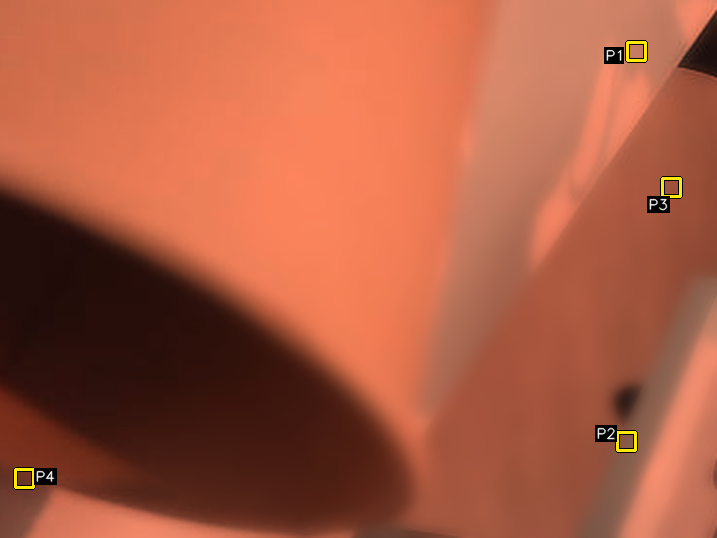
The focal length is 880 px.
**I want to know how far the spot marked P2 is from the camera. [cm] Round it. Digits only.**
47

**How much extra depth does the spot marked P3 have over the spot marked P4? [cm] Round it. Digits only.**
304

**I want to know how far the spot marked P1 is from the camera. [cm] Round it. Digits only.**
35

